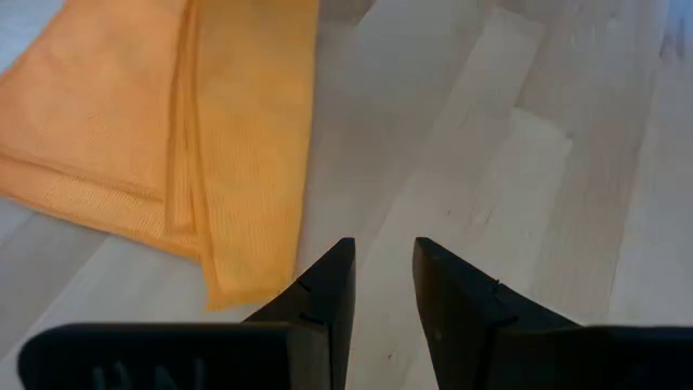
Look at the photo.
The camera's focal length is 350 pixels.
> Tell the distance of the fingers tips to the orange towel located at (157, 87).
approx. 22.0 cm
